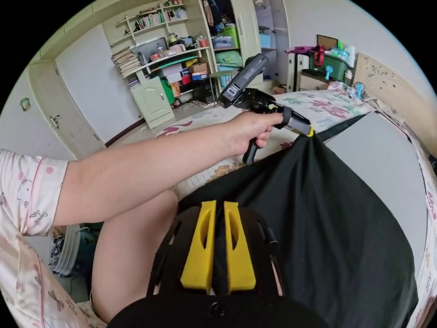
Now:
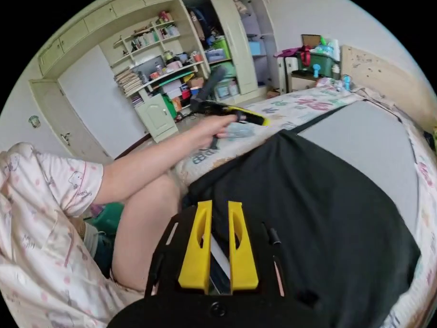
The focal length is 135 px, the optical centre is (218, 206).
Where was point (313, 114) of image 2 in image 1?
[332, 121]
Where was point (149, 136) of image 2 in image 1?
[143, 120]
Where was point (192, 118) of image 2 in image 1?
[190, 105]
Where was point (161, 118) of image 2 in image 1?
[157, 102]
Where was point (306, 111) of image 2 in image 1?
[323, 115]
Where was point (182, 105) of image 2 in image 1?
[181, 90]
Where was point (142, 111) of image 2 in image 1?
[138, 93]
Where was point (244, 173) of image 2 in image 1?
[262, 189]
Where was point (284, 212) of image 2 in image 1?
[314, 256]
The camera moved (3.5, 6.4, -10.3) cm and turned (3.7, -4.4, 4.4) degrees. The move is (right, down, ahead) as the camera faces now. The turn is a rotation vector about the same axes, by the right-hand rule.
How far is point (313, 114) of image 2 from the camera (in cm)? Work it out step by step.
Match in image 1: (332, 121)
Lens distortion: too large to triangulate
Depth: about 49.8 cm
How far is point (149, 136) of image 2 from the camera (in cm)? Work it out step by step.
Match in image 1: (143, 120)
Lens distortion: too large to triangulate
Depth: about 247.3 cm
